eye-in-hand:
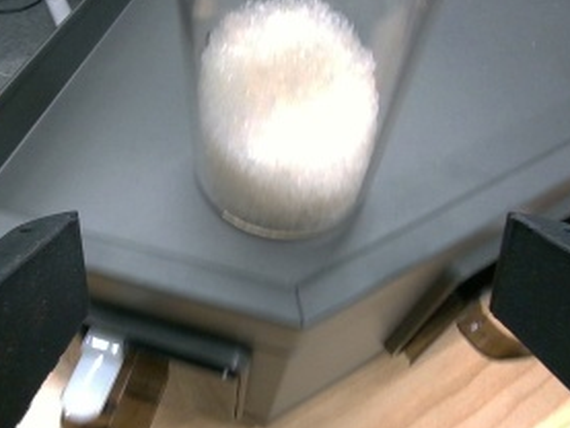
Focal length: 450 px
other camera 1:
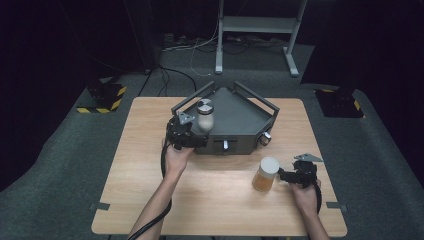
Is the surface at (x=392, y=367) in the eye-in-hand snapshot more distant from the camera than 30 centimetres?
no

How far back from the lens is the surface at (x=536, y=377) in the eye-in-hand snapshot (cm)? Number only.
24.8

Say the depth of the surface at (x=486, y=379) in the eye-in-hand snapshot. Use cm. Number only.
24.1

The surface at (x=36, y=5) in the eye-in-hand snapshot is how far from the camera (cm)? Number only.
169.8

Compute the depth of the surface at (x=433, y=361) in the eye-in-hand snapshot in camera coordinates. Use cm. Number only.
24.1

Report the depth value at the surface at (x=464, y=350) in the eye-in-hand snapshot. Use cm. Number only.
24.8

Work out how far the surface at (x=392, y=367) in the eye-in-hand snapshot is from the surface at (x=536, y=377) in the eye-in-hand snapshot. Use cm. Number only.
7.9

